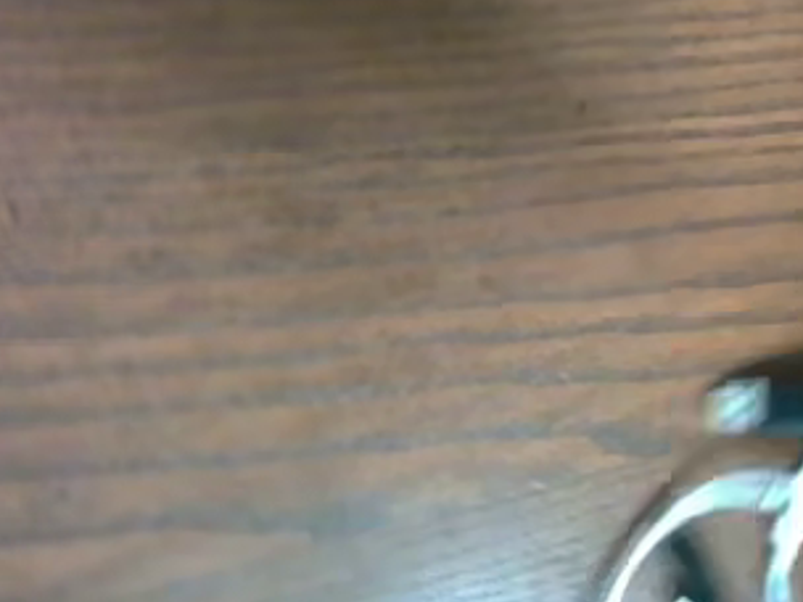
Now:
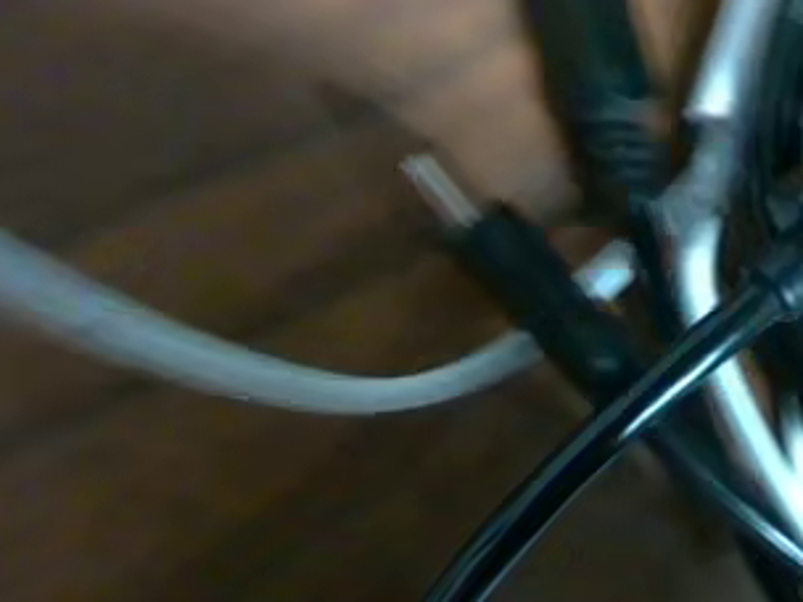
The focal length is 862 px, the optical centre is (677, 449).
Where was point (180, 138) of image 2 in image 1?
out of view
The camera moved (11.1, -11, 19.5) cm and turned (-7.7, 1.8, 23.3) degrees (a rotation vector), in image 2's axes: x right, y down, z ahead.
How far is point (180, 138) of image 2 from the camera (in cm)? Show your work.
Same point in image 1: out of view, so can't triangulate
Depth by eye ≈ 7.9 cm
